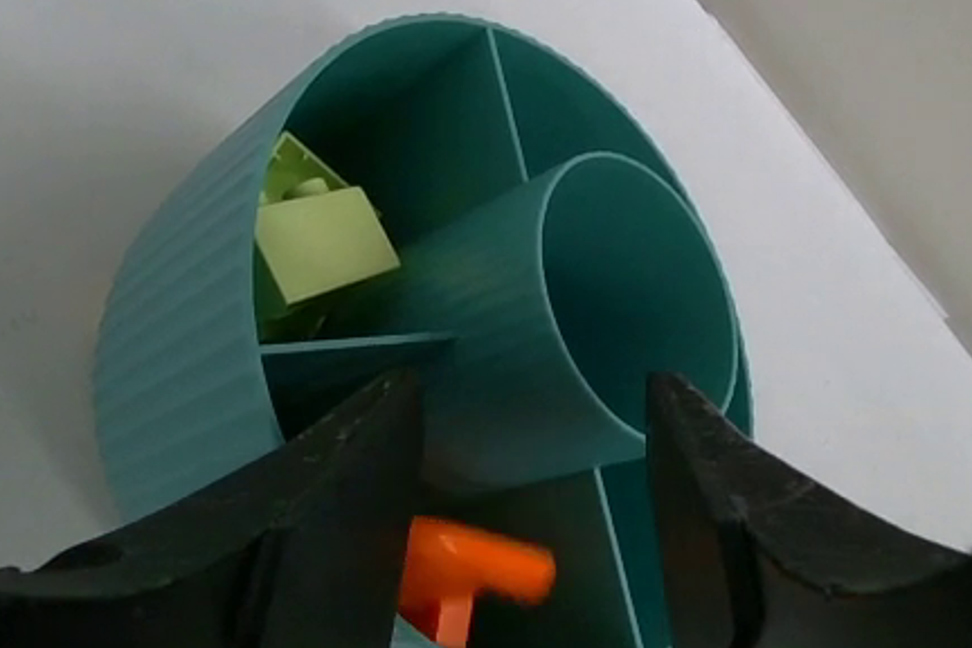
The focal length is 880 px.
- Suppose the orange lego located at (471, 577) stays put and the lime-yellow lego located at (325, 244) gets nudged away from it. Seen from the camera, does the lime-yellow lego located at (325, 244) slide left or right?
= left
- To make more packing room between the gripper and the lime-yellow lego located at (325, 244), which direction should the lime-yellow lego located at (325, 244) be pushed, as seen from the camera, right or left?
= left
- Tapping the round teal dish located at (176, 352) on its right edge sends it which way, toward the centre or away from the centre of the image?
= away from the centre
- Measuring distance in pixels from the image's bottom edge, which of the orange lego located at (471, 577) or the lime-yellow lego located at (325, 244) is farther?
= the lime-yellow lego
